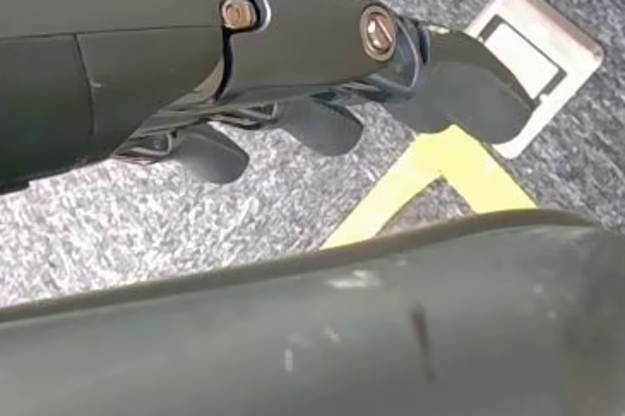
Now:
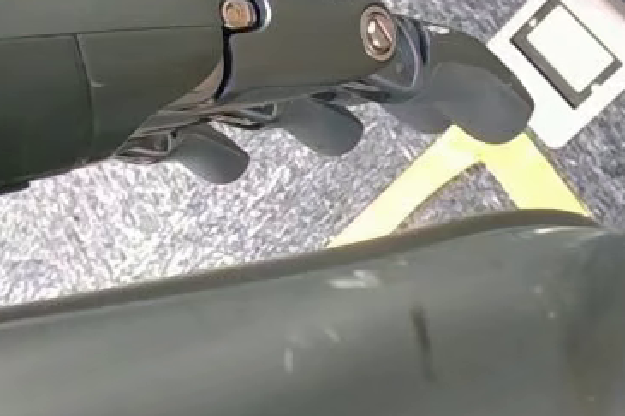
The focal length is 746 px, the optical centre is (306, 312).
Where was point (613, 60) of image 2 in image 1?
[558, 71]
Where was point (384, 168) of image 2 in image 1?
[349, 191]
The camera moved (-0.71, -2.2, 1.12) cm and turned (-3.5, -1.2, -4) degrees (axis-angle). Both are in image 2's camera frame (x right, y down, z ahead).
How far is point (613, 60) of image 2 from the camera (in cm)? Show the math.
Match in image 1: (558, 71)
Lens distortion: small
Corrected for the turn = (558, 71) rotated by (3.5, 1.2, 4) degrees = (599, 37)
Disparity in y = 37 - 60 = -23 px
Pixels from centre = 37 - 312 = -275 px
Depth = (focal length * move down - pixels from centre * move ahead) / disparity = (746 * (-2.2) - (-275) * 1.12) / (-23) = (-1641.2 - (-308)) / (-23) = -1333.2 / (-23) = 58.0 cm
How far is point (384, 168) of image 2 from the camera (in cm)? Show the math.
Match in image 1: (349, 191)
Lens distortion: small
Corrected for the turn = (349, 191) rotated by (3.5, 1.2, 4) degrees = (375, 147)
Disparity in y = 147 - 168 = -21 px
Pixels from centre = 147 - 312 = -165 px
Depth = (focal length * move down - pixels from centre * move ahead) / disparity = (746 * (-2.2) - (-165) * 1.12) / (-21) = (-1641.2 - (-184.8)) / (-21) = -1456.4 / (-21) = 69.4 cm
